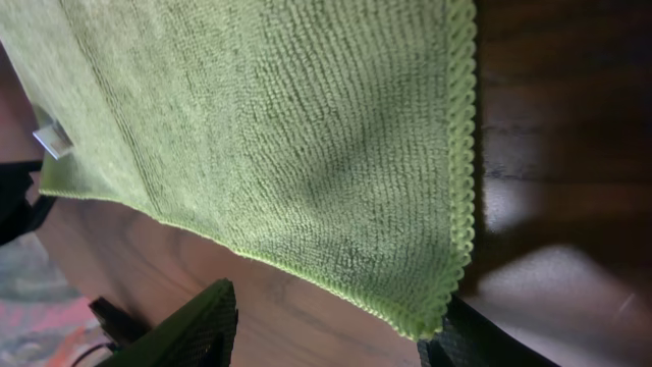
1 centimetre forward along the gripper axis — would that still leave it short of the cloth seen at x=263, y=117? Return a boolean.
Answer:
true
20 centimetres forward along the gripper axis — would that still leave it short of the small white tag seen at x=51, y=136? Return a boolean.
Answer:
false
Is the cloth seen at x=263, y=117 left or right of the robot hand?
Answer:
left
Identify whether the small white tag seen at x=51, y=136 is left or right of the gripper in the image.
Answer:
left
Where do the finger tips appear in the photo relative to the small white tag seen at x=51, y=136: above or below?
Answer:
below
